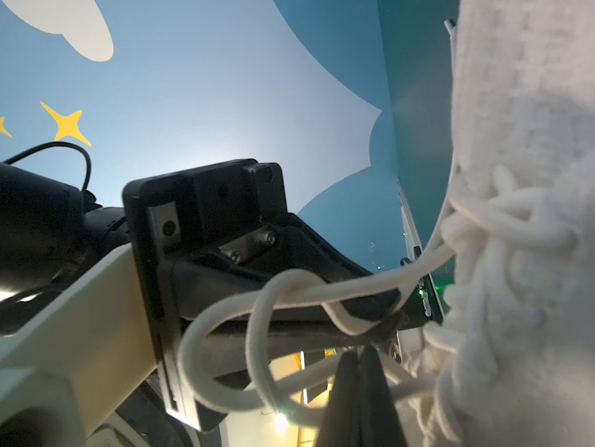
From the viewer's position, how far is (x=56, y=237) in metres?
0.184

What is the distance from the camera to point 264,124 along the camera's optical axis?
70.3 centimetres

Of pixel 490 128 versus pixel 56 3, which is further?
pixel 56 3

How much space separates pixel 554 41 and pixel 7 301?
0.254 meters

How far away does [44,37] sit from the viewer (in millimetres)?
668

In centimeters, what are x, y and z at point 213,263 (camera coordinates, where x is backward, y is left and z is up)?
(-13.6, 3.0, -1.3)

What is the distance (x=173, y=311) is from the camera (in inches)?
5.51

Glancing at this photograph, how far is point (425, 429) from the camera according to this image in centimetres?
8.8

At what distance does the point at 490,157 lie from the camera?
0.071 meters

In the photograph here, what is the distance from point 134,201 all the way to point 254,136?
60.7 cm

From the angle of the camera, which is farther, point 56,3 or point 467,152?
point 56,3

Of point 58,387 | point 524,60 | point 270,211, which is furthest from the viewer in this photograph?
point 270,211

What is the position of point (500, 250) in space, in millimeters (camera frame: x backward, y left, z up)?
(-64, -43, -6)

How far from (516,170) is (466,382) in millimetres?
47

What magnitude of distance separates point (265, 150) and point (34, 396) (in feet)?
2.167

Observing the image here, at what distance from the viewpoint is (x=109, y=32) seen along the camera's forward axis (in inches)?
25.34

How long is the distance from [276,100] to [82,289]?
0.603m

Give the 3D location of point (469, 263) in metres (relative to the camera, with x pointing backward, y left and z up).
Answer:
(-0.075, -0.042, -0.009)

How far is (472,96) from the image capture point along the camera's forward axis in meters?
0.072

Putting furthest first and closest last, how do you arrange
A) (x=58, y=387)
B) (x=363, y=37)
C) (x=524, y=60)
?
(x=363, y=37) > (x=58, y=387) > (x=524, y=60)

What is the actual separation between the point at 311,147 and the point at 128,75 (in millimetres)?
382

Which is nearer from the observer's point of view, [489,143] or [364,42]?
[489,143]

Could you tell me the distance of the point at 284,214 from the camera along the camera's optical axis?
17.2cm
